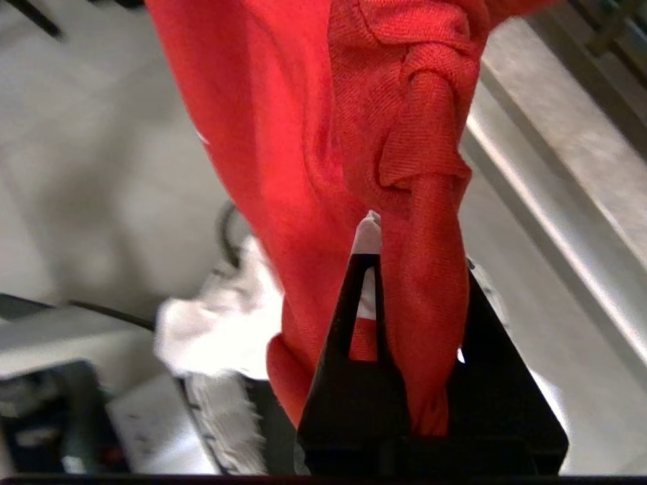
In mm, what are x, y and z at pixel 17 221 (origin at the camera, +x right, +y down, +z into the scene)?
(-613, -43, 937)

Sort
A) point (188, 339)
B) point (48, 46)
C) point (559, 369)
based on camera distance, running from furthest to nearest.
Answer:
point (48, 46)
point (559, 369)
point (188, 339)

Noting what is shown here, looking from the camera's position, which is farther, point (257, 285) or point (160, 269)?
point (160, 269)

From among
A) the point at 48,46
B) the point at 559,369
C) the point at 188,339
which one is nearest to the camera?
the point at 188,339

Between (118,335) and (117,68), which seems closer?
(118,335)

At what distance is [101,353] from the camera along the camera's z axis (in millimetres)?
613

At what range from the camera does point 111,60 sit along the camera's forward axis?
0.988 metres

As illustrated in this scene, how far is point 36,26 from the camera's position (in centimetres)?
103.4

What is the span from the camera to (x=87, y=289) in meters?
0.885

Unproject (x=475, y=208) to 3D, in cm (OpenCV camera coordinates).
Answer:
(28.8, -6.5, 80.8)

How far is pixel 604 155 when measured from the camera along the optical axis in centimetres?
53.6

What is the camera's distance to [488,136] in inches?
29.33

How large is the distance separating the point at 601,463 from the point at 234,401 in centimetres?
63.3

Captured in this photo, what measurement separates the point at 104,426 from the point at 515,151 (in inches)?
28.64

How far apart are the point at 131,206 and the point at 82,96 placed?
0.921 ft

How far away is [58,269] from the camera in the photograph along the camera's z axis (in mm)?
901

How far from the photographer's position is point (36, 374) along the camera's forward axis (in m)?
0.648

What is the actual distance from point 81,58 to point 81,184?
0.964 feet

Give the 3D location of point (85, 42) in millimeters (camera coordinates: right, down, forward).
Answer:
(-520, -438, 1008)

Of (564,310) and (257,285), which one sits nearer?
(257,285)

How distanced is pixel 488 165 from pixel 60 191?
2.780ft

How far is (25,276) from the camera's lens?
0.910 meters

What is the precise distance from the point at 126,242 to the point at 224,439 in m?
0.528
